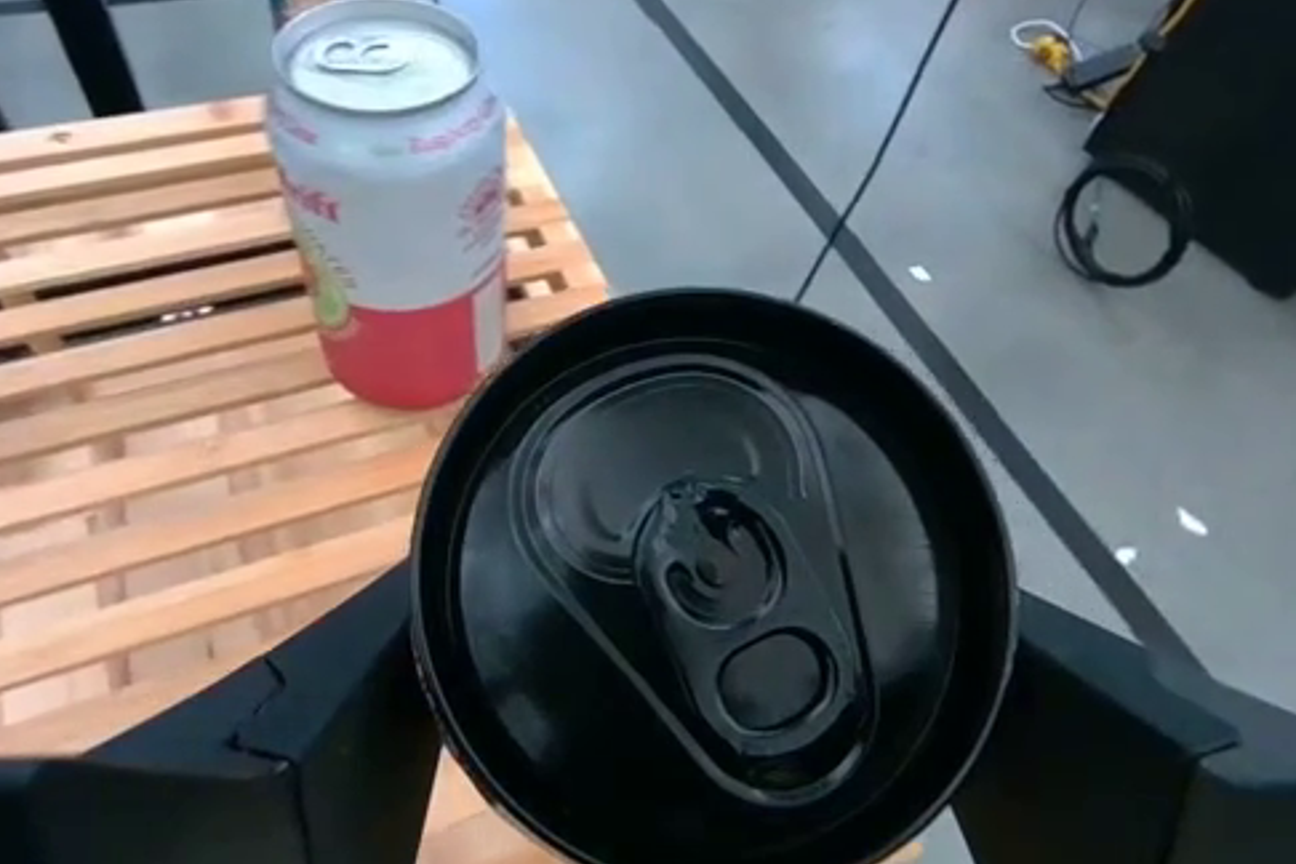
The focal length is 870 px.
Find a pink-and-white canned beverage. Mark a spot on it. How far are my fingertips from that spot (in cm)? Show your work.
Where the fingertips would meet: pixel (690, 576), depth ~ 10.9 cm
Pink-and-white canned beverage: pixel (385, 108), depth ~ 21.8 cm
Forward = object depth - fingertip depth = 21.8 - 10.9 = 10.9 cm
Right of the fingertips ~ -6.6 cm
Down from the fingertips ~ -10.0 cm
Total distance = sqrt(forward**2 + right**2 + down**2) = sqrt(10.9**2 + (-6.6)**2 + (-10.0)**2) = 16.2 cm
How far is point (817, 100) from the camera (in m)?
2.237
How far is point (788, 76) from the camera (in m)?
2.290
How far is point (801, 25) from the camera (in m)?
2.439
